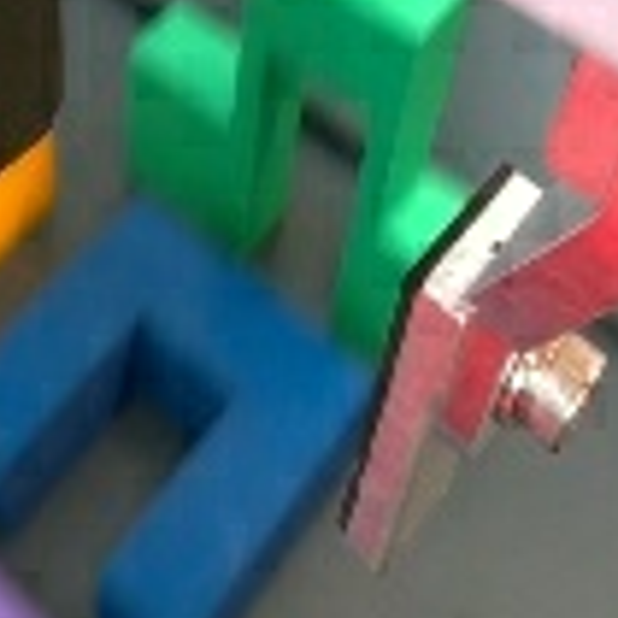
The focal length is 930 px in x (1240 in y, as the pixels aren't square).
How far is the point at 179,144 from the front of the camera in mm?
358

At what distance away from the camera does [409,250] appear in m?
0.318

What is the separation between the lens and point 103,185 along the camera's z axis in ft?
1.238

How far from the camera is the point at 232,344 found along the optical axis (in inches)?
11.84

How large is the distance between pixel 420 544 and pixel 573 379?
19.3 cm

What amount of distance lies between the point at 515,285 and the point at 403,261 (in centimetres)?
20.3

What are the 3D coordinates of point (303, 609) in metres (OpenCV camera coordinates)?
(-0.002, 0.070, 0.289)

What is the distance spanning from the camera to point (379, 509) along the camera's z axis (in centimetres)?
14.0

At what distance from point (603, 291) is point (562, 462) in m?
0.239

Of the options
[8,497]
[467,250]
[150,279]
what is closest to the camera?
[467,250]

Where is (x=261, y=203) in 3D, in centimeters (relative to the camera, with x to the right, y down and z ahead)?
(-1.9, -3.0, 36.0)

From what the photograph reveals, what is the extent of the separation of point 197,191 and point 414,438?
24.5 cm

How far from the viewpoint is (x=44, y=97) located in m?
0.153

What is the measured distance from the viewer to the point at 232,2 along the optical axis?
1.406 ft

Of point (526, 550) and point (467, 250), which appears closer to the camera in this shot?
point (467, 250)

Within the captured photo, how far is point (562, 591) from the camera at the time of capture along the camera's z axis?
0.310 meters

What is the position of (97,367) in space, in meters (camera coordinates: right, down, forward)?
(-0.067, 0.014, 0.290)

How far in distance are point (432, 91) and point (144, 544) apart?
0.460 feet

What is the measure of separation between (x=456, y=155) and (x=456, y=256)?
0.279 meters

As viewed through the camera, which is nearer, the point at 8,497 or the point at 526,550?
the point at 8,497

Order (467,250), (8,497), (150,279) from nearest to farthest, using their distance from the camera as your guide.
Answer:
(467,250) → (8,497) → (150,279)

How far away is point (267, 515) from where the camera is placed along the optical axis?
269mm
